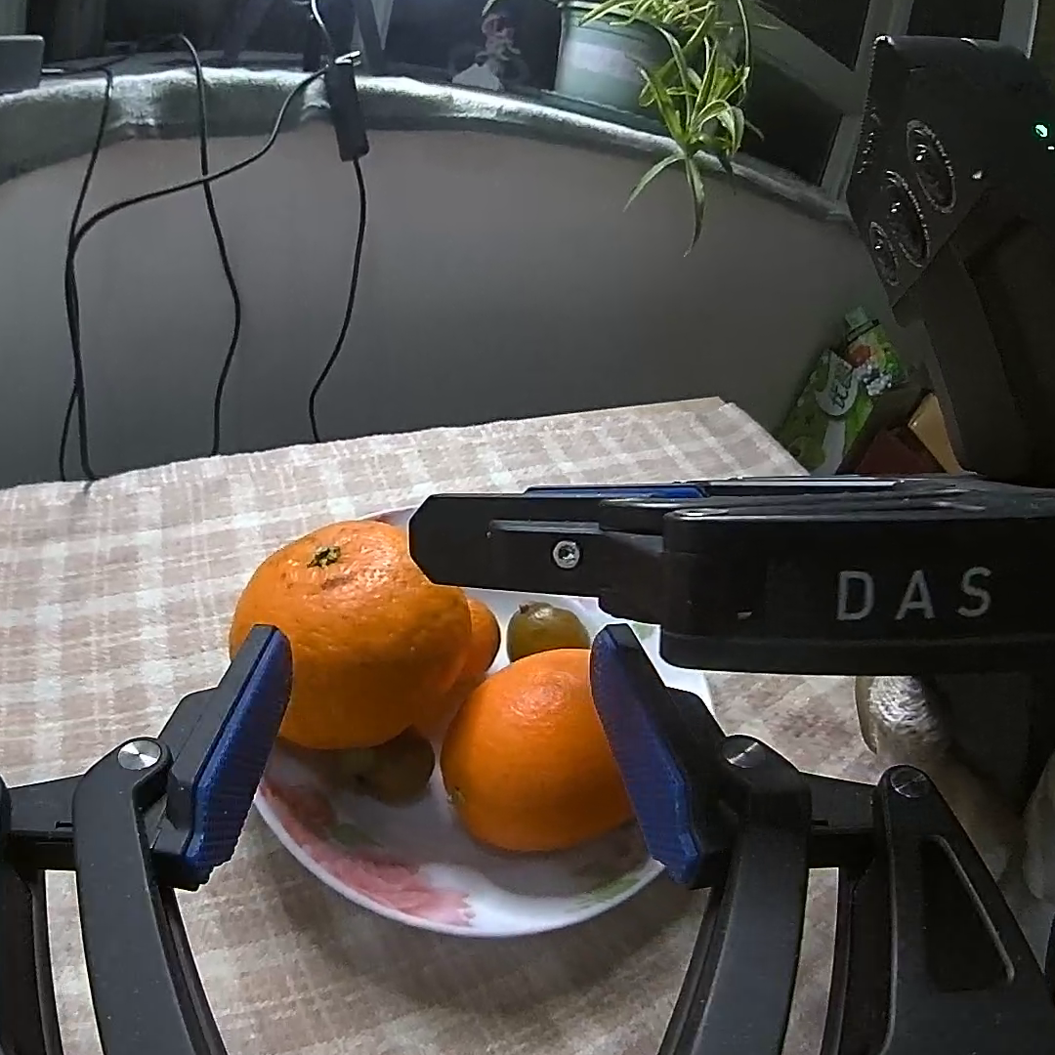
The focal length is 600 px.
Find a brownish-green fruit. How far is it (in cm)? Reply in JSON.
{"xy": [544, 627], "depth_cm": 22.5}
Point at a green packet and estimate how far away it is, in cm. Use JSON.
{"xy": [842, 387], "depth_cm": 70.6}
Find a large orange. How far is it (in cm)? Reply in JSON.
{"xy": [352, 632], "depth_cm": 15.3}
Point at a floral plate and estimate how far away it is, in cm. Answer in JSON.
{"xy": [395, 882], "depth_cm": 14.8}
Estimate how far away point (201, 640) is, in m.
0.23
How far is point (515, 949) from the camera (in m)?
0.15
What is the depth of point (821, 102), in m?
1.29
